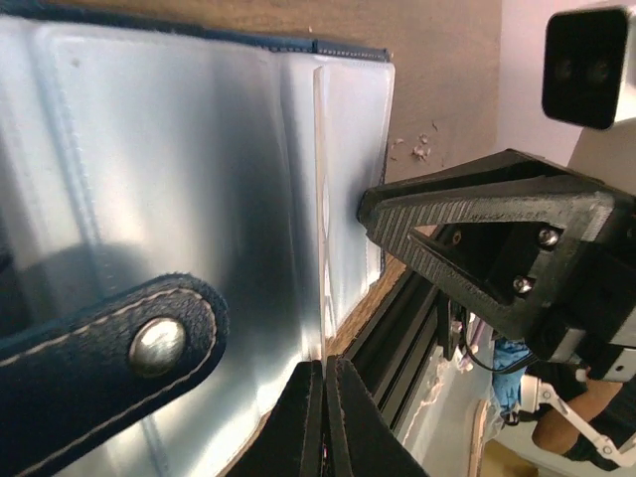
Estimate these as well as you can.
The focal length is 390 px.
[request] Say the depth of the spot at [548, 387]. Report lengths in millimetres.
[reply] approximately 1239 mm
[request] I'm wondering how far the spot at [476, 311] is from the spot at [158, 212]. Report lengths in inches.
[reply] approximately 4.9 in
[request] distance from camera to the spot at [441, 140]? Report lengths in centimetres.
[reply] approximately 29.4 cm
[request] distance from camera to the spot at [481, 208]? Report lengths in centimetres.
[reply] approximately 13.8 cm
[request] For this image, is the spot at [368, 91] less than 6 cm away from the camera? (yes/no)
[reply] no
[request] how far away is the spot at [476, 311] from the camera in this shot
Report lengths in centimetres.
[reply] approximately 15.4 cm
